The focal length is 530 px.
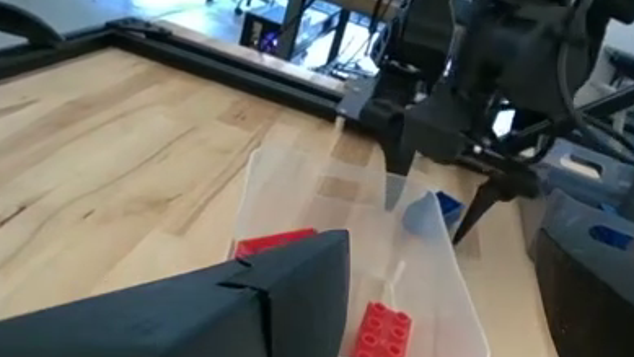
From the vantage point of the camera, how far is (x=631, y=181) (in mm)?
612

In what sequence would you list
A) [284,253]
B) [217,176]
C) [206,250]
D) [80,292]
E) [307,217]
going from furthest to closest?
[217,176] → [307,217] → [206,250] → [80,292] → [284,253]

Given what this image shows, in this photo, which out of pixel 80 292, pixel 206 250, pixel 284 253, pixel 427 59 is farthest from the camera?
pixel 427 59

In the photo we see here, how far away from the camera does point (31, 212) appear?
394mm

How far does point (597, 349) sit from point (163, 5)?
13.373 feet

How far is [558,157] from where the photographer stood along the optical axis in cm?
64.5

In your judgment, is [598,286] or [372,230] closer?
[598,286]

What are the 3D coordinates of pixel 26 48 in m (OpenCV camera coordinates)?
(-0.302, -0.138, 0.601)

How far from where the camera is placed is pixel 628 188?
61.1 cm

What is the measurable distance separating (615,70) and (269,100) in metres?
3.777

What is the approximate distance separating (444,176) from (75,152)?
0.395m

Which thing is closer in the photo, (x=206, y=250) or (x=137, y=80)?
(x=206, y=250)

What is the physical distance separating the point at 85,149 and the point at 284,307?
0.456 metres

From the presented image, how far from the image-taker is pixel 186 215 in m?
0.436

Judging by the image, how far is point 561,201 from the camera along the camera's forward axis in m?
0.478

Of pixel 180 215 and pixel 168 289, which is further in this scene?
pixel 180 215

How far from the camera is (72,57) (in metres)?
0.649

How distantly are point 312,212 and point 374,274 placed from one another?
0.071m

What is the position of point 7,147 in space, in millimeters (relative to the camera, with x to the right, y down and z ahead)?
(-243, -25, 457)

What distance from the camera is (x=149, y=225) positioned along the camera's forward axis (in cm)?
41.5

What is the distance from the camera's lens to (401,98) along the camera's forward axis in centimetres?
65.6

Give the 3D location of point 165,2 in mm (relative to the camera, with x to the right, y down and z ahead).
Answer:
(-1058, -1253, 3898)

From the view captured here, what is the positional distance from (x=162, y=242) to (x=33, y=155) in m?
0.142
